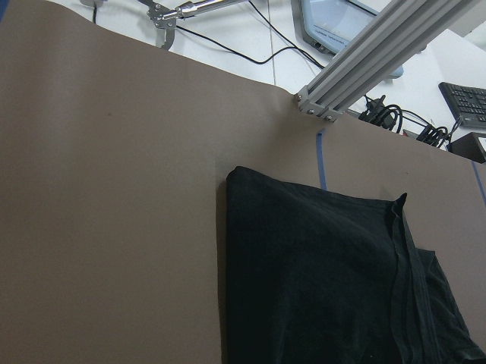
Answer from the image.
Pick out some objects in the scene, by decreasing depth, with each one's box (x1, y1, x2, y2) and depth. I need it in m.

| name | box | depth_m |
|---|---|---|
| black keyboard | [439, 82, 486, 128] | 1.027 |
| black box | [448, 132, 486, 164] | 0.858 |
| light blue plastic device | [300, 0, 403, 78] | 0.809 |
| black cable bundle | [358, 95, 461, 148] | 0.709 |
| blue tape strip | [316, 129, 327, 190] | 0.492 |
| black folded cloth | [226, 167, 486, 364] | 0.401 |

